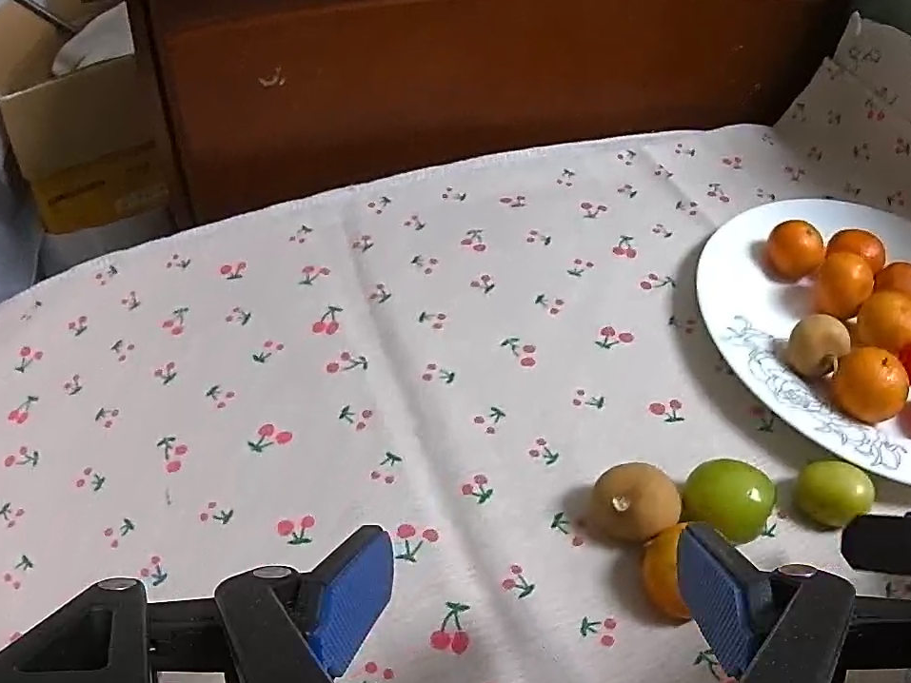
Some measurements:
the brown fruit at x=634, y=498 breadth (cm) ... 3.1
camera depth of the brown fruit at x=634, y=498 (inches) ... 9.2
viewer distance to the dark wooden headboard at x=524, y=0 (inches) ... 14.3
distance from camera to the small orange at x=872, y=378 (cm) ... 26.9
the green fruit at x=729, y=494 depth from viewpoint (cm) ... 23.5
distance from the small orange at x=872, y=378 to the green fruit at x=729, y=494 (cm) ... 8.8
